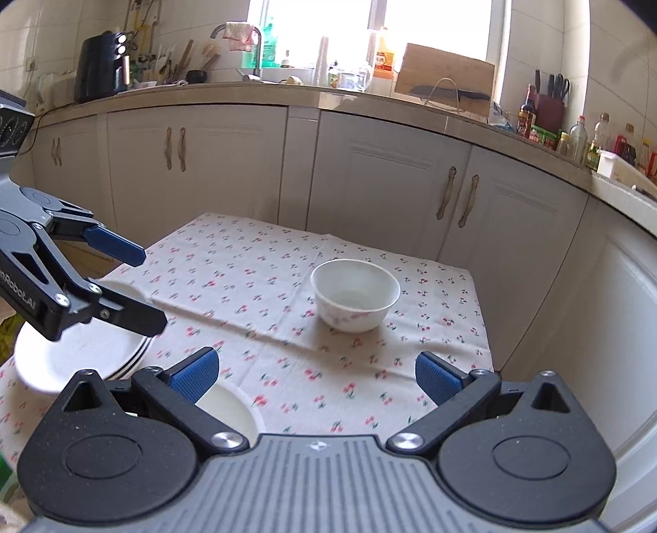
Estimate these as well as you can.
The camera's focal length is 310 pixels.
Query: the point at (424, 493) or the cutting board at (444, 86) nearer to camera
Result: Going with the point at (424, 493).
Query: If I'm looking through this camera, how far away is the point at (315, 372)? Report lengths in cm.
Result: Looks like 31.2 cm.
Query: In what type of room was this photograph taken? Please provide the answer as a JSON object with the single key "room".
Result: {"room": "kitchen"}
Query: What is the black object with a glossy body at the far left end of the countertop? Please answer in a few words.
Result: A black electric kettle
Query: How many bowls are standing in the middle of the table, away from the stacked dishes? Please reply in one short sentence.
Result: There is one bowl in the middle of the table.
